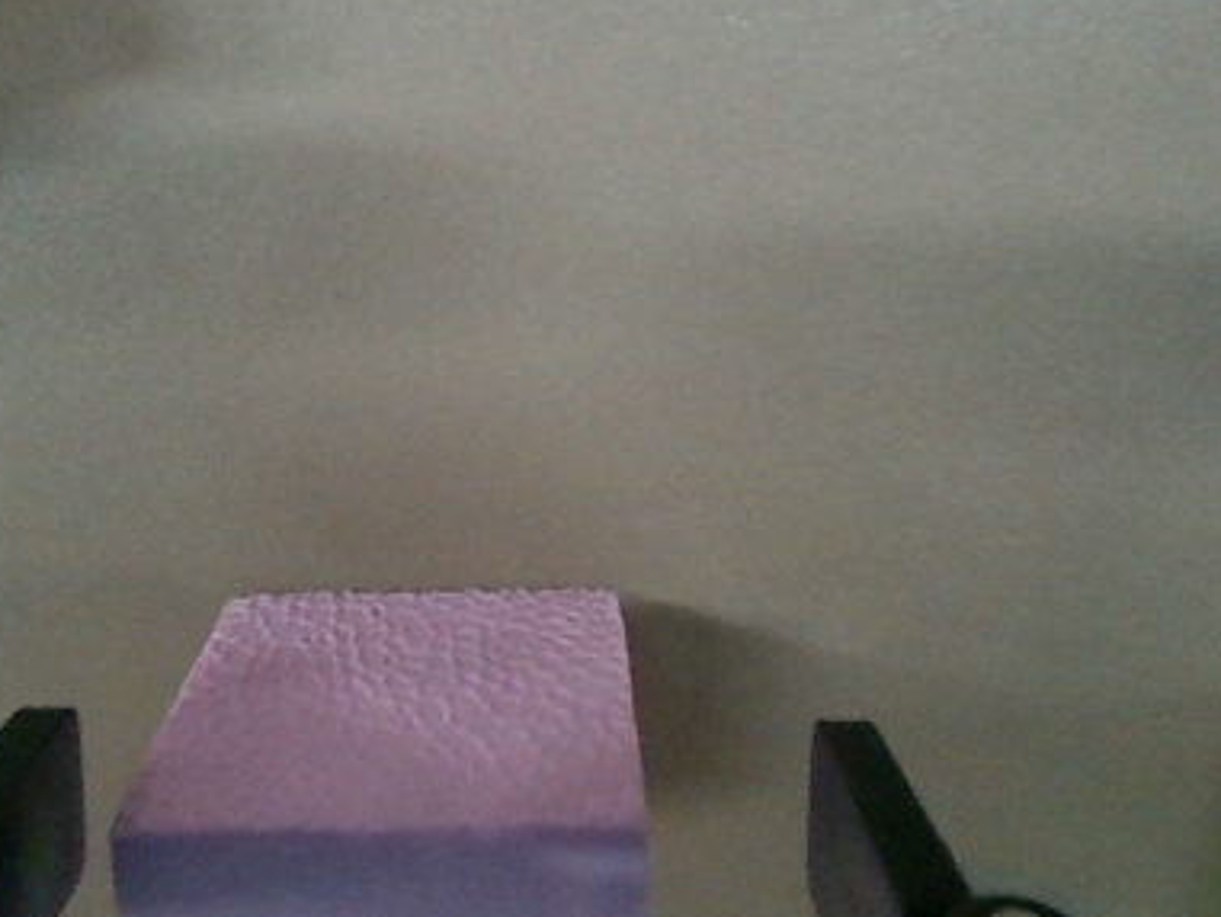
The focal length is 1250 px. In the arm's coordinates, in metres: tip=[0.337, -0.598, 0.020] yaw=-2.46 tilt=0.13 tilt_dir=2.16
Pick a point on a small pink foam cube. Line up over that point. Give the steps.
Small pink foam cube: at (389, 812)
Where the gripper would land: (448, 781)
Error right in the image ≈ -0.003 m
Error up in the image ≈ 0.017 m (measured in the arm's xy plane; from this camera angle, the point appears below the landing spot)
Image right, in the arm's axes = (cos(yaw), sin(yaw)) = (cos(-2.46), sin(-2.46)) = (-0.777, -0.630)
Image up, in the arm's axes = (-sin(yaw), cos(yaw)) = (0.630, -0.777)
Move = error right * image right + error up * image up = -0.003 * (-0.777, -0.630) + 0.017 * (0.630, -0.777) = (0.013, -0.011) m
Target = tip + move = (0.337, -0.598) + (0.013, -0.011) = (0.350, -0.609) m
Distance to move = sqrt(0.013^2 + (-0.011)^2) = 0.017 m
Lined up to begin with (within 0.02 m)? 0.017 < 0.02, so yes
